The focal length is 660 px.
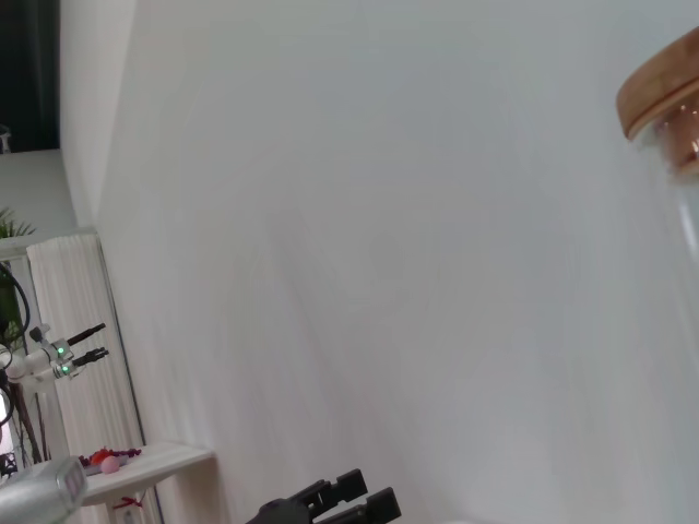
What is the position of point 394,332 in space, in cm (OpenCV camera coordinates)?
(4.9, 8.8, 84.8)

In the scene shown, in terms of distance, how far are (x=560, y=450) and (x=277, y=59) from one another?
71.4 centimetres

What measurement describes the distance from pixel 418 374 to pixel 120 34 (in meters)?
1.625

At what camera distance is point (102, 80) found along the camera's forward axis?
7.725 ft

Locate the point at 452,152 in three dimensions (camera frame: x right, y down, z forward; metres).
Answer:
(0.100, -0.117, 0.692)

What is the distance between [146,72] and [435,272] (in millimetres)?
1325

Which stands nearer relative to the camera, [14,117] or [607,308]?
[607,308]

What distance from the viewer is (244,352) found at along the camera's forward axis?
1414 mm

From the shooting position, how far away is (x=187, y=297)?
5.837ft

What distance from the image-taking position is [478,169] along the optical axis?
2.165ft

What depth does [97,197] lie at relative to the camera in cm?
286.4

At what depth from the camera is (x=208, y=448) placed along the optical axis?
1805 millimetres

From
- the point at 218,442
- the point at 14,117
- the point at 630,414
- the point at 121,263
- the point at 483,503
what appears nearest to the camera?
the point at 630,414

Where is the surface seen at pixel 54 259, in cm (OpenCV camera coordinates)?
(-145.2, -2.2, 320.0)

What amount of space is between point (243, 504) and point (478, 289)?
1.116 meters

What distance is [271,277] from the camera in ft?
3.966

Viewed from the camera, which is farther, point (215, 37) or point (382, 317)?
point (215, 37)

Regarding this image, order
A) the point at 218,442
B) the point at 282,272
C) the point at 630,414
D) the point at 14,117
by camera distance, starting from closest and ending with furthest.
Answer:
the point at 630,414 → the point at 282,272 → the point at 218,442 → the point at 14,117

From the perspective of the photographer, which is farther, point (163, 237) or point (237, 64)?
point (163, 237)

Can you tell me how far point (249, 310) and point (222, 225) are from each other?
0.665ft

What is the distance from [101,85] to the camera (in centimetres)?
239.1

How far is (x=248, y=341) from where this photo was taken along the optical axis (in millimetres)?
1380

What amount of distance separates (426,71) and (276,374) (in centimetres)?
72.5
